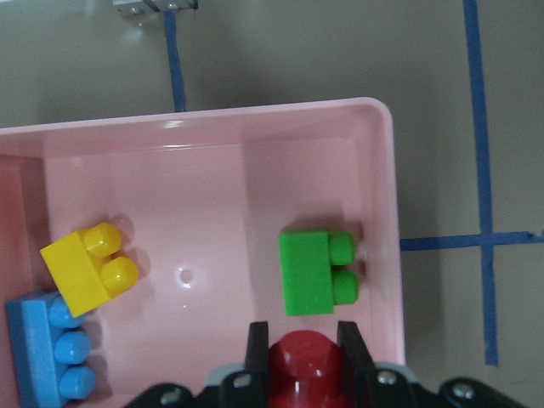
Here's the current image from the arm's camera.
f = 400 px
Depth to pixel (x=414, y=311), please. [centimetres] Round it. 33 centimetres.
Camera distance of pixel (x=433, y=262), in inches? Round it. 13 inches.
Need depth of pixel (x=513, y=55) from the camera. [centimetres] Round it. 30 centimetres.
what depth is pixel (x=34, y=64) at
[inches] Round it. 14 inches.
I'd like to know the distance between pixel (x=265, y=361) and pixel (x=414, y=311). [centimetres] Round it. 23 centimetres.
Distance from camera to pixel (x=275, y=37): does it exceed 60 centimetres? No.
